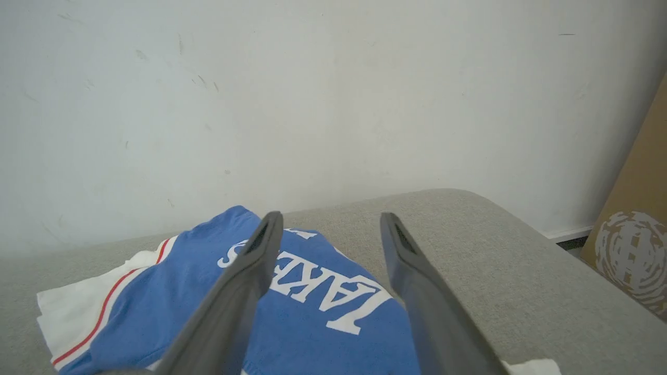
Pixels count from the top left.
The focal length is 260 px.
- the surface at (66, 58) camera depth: 15 inches
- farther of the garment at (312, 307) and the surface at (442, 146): the surface at (442, 146)
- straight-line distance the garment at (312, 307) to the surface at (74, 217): 22 inches
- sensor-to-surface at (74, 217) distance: 19 inches
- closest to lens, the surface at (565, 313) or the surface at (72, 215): the surface at (565, 313)
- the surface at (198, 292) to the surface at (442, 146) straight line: 19 inches
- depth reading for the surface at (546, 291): 9 inches
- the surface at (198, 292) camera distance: 9 inches
